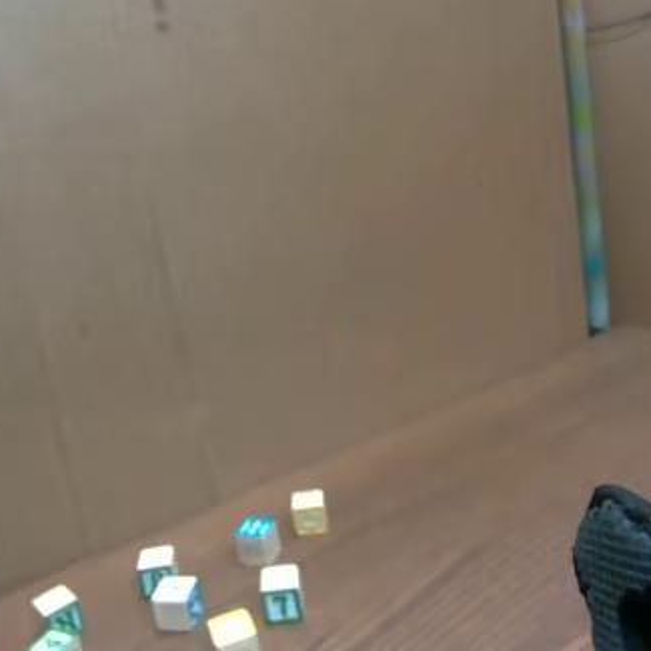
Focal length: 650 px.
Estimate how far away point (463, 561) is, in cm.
54.8
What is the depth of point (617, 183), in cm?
101.0
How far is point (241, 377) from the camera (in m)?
0.74
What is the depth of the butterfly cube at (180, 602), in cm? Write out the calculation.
Actual size ≈ 4.1 cm
Opposite edges: (153, 602), (203, 602)
Size in pixels = 203 − 153 = 50 px
Distance from the camera = focal length × actual size / size in pixels = 650 × 4.1 / 50 = 53.3 cm
